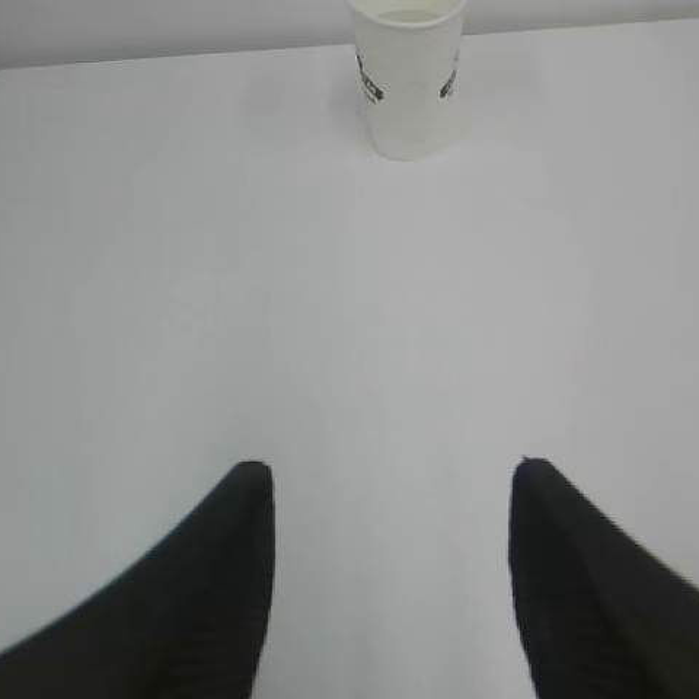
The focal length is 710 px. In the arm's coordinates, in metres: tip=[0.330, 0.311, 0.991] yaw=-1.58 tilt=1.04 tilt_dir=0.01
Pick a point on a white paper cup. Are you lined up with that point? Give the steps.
White paper cup: pixel (405, 37)
Where the gripper would land if it went straight down: below the picture
Error right in the picture ≈ 0.006 m
Error up in the picture ≈ 0.359 m
Picture right, in the arm's axes = (cos(yaw), sin(yaw)) = (cos(-1.58), sin(-1.58)) = (-0.009, -1.000)
Picture up, in the arm's axes = (-sin(yaw), cos(yaw)) = (1.000, -0.009)
Move = error right × picture right + error up × picture up = 0.006 × (-0.009, -1.000) + 0.359 × (1.000, -0.009) = (0.359, -0.009) m
Goal = tip + move = (0.330, 0.311) + (0.359, -0.009) = (0.689, 0.302) m
Distance to move = √(0.359² + (-0.009)²) = 0.359 m
Lined up (within 0.02 m)? 0.359 ≥ 0.02, so no
